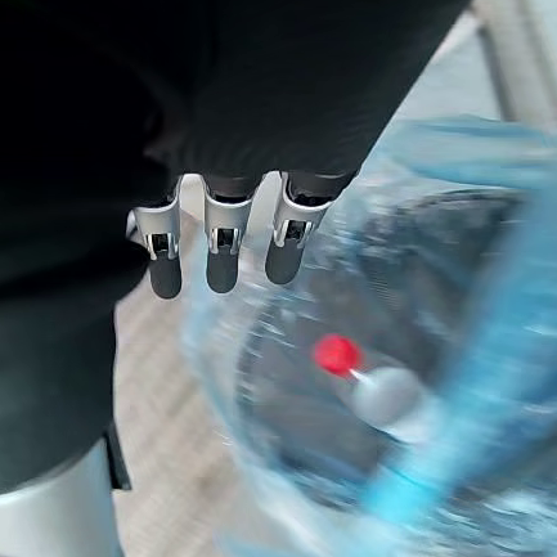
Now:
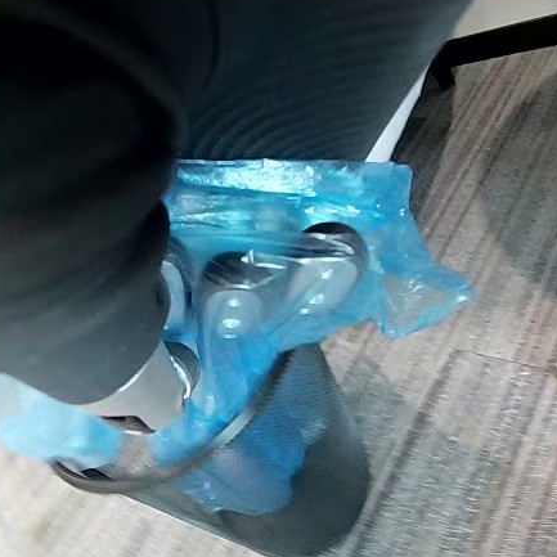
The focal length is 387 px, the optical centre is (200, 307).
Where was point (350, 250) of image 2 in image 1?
moved
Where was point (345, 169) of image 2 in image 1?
moved
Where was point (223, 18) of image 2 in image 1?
on the gripper
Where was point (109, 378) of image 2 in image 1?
on the gripper
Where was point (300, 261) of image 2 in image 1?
moved
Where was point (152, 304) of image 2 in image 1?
on the gripper
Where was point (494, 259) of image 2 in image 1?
out of view
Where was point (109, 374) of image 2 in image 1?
on the gripper
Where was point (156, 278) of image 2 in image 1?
on the gripper
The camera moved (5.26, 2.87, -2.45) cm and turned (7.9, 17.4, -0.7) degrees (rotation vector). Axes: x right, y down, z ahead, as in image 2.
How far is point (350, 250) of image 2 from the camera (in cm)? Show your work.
In image 1: it moved, so can't triangulate
Depth by eye ~ 10.9 cm
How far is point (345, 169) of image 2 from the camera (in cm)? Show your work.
In image 1: it moved, so can't triangulate
Depth by eye ~ 10.0 cm
